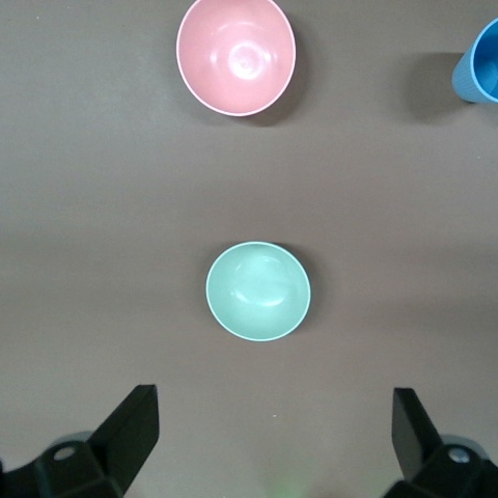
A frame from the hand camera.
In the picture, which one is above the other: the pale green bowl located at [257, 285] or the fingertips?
the pale green bowl located at [257, 285]

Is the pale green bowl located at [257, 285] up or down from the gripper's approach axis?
down

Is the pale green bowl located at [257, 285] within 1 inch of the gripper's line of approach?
no

